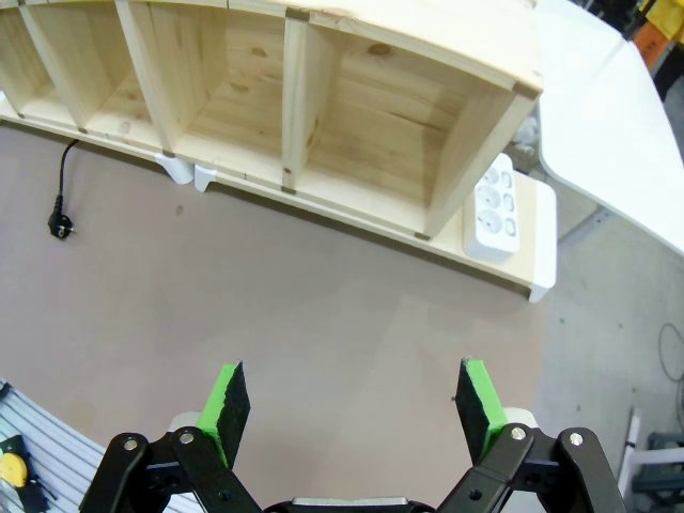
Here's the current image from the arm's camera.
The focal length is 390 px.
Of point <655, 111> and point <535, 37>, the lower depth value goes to point <535, 37>.
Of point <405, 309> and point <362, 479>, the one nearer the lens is point <362, 479>.
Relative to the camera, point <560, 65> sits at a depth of 88 cm.
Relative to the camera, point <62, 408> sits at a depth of 41 cm.
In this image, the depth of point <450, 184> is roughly 44 cm.
